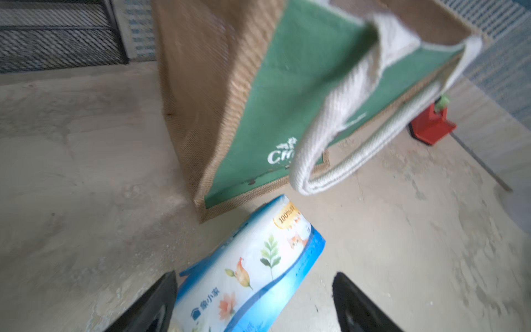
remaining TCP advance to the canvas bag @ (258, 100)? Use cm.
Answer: 4 cm in the pointing direction.
